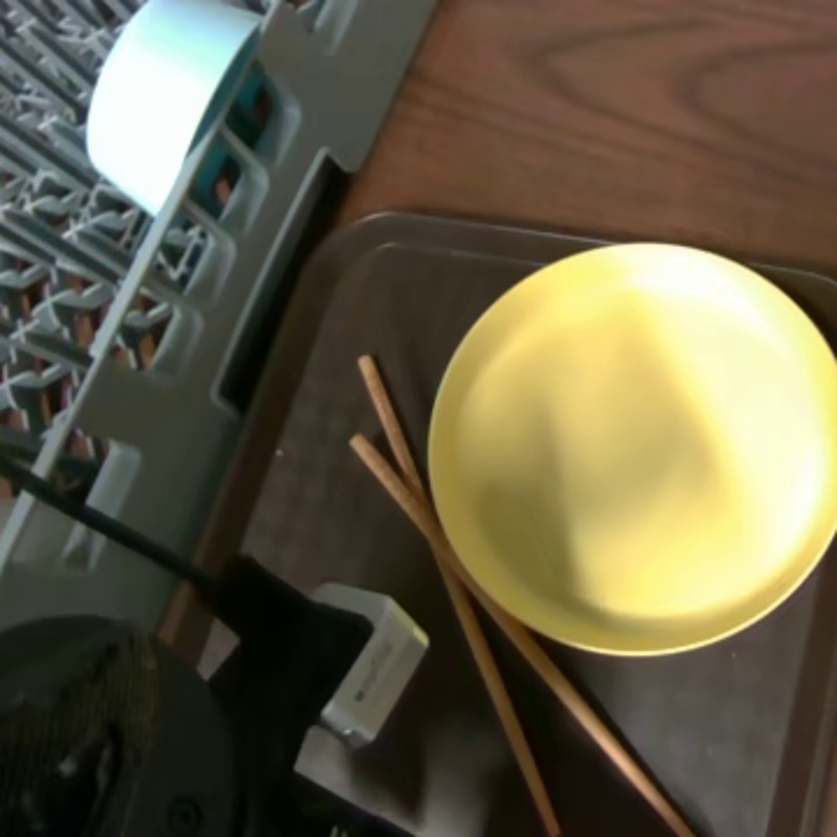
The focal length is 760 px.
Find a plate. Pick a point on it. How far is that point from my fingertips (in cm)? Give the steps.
Where the fingertips would meet: at (517, 692), depth ≈ 9.5 cm
Plate: at (642, 440), depth ≈ 34.8 cm
Forward = object depth - fingertip depth = 34.8 - 9.5 = 25.3 cm
Right of the fingertips ≈ 5.7 cm
Down from the fingertips ≈ -2.3 cm
Distance = sqrt(forward^2 + right^2 + down^2) = sqrt(25.3^2 + 5.7^2 + (-2.3)^2) = 26.0 cm
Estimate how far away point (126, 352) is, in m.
0.338
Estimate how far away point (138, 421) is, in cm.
34.5
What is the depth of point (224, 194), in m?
0.371
